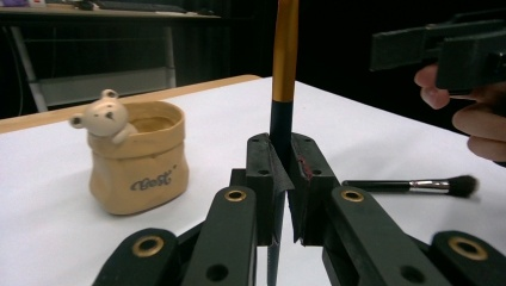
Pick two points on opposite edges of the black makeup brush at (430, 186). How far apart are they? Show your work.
Real size ≈ 13.0 cm
Edge pixels: (356, 186), (476, 186)
Size in pixels = 476 − 356 = 120 px
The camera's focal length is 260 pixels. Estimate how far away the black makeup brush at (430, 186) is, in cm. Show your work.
Depth = focal length × real size / size in pixels = 260 × 13.0 / 120 = 28.2 cm
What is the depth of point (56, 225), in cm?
20.6
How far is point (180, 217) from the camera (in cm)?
22.5
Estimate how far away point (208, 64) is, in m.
2.23
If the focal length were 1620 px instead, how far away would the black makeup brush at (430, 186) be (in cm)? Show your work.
Depth = focal length × real size / size in pixels = 1620 × 13.0 / 120 = 175.5 cm
